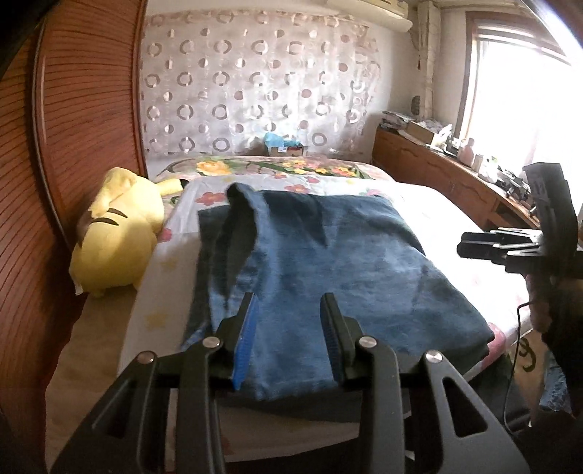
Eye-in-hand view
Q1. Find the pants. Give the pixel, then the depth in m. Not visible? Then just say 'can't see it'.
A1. 321,263, 0.23 m

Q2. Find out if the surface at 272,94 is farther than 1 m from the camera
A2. Yes

